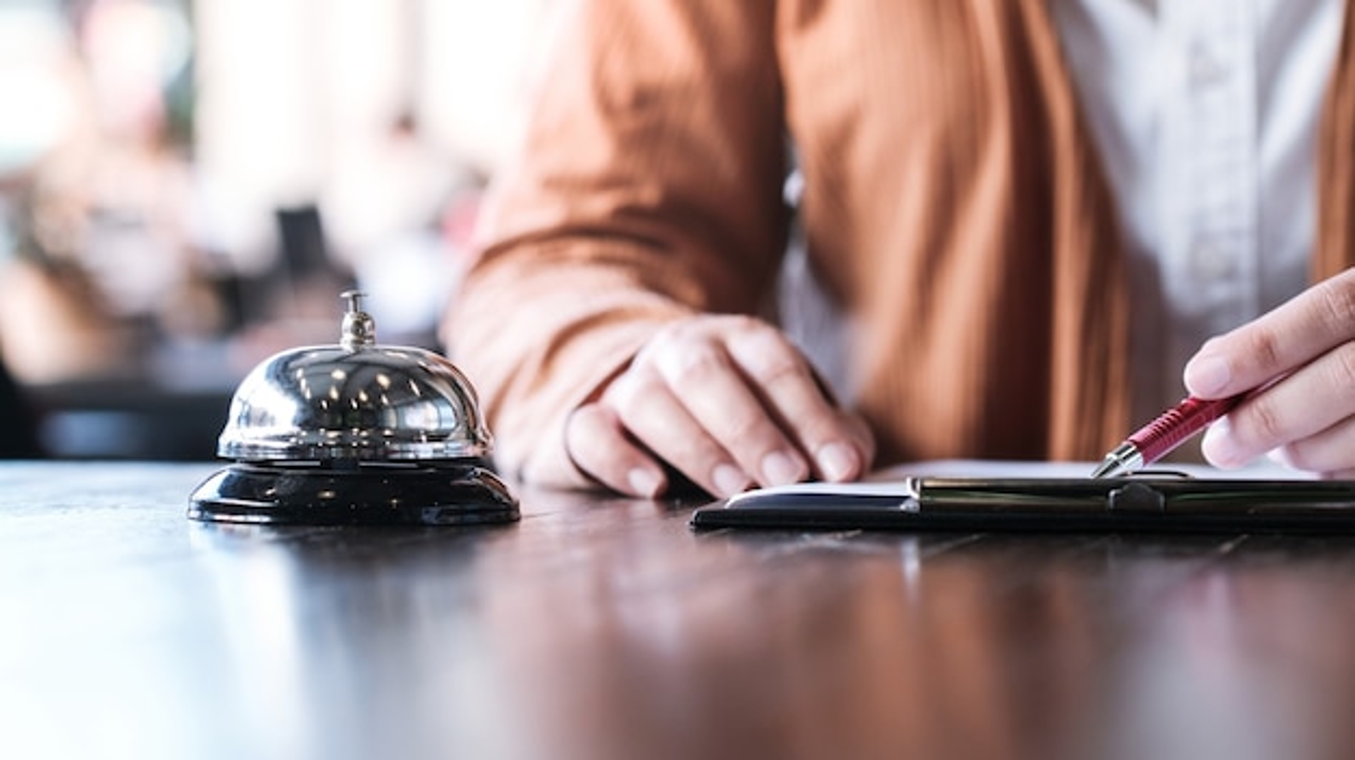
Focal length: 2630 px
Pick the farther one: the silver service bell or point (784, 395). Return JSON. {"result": "point (784, 395)"}
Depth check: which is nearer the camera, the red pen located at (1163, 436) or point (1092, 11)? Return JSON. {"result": "red pen located at (1163, 436)"}
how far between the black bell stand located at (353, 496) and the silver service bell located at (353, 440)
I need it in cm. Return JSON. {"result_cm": 2.1}
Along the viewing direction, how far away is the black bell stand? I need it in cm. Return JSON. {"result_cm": 69.5}
